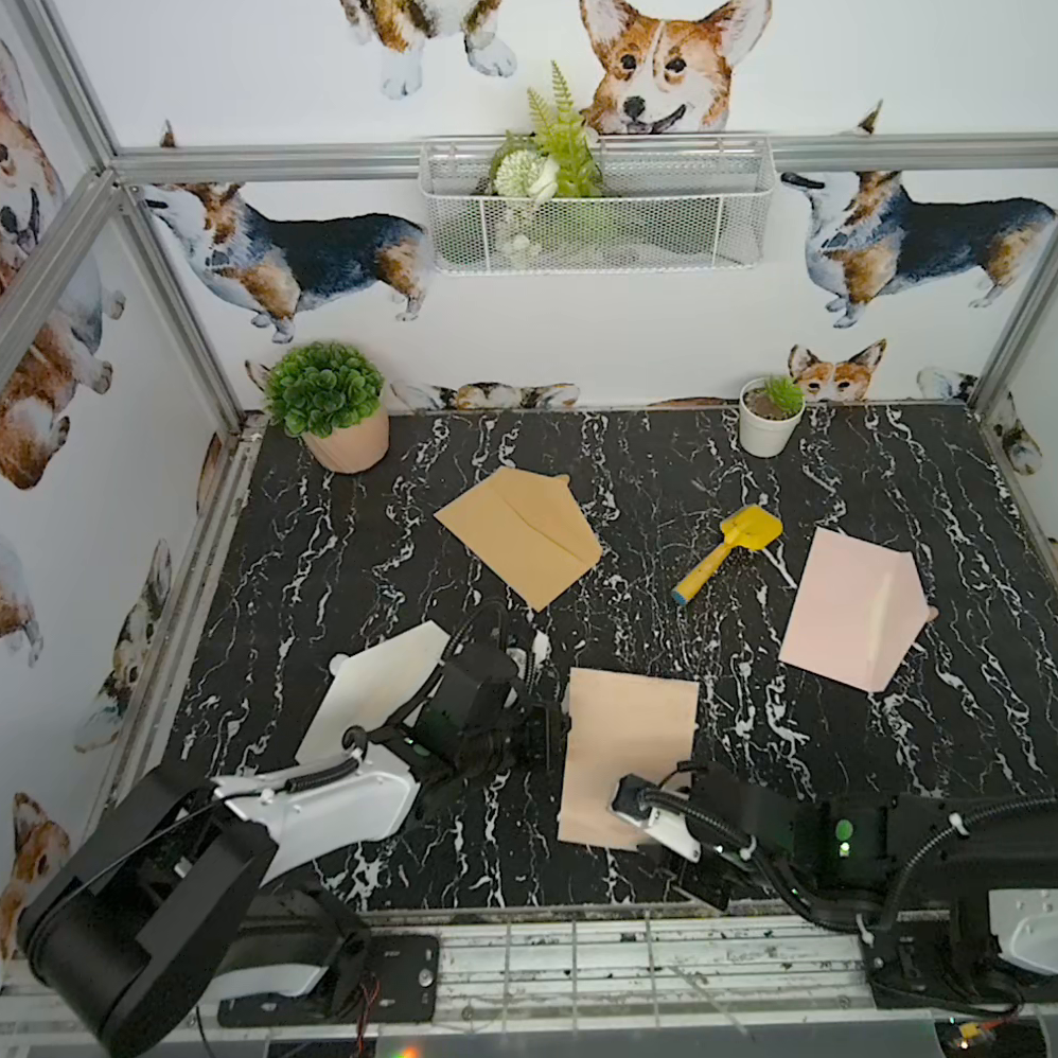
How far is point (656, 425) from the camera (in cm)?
122.6
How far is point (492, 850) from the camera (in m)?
0.830
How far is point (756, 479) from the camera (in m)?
1.156
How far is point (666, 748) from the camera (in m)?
0.890
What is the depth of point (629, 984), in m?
0.755
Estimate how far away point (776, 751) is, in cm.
89.6
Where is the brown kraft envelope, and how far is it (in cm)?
(531, 527), 109.1 cm
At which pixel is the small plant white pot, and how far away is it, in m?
(771, 403), 1.125 m
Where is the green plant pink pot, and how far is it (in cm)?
(329, 398), 103.8 cm
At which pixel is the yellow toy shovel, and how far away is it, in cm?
(753, 528), 108.9 cm
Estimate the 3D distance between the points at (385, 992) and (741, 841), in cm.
40.1
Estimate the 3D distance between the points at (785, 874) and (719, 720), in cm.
31.6
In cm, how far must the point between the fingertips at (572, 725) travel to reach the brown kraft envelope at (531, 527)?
30.0
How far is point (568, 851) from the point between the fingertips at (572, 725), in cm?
12.7
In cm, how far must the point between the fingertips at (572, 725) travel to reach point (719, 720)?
17.4
